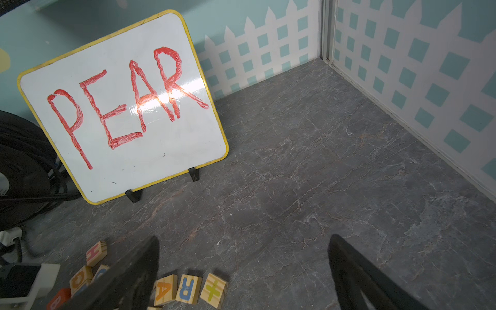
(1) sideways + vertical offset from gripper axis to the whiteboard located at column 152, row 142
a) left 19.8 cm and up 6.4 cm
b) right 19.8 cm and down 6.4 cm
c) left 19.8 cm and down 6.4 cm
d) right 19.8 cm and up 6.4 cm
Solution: c
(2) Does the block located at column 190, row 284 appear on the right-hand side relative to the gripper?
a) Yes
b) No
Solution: b
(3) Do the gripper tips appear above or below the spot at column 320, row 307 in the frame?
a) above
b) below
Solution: a
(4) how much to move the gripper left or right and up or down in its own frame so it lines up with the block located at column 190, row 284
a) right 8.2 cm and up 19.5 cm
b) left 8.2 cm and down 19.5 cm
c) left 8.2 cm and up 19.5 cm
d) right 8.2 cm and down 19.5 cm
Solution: b
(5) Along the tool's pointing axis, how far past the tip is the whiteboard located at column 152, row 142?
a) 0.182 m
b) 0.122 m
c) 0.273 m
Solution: c
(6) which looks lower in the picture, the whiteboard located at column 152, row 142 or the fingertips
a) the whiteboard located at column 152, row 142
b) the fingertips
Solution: b
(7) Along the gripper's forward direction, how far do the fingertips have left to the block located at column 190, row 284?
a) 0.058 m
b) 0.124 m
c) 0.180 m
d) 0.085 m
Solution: d
